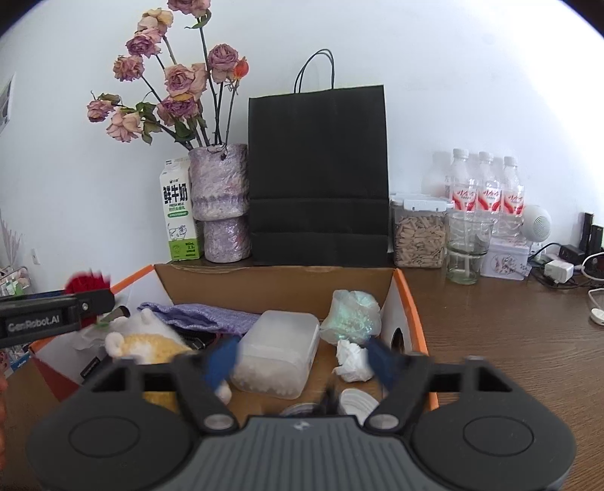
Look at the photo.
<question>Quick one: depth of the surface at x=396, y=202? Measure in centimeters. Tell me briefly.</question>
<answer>45.5 centimetres, roughly.</answer>
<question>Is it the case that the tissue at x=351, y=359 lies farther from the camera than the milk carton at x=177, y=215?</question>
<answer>no</answer>
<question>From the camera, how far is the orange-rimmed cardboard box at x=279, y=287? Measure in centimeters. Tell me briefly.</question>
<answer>I'd estimate 33.9 centimetres.</answer>
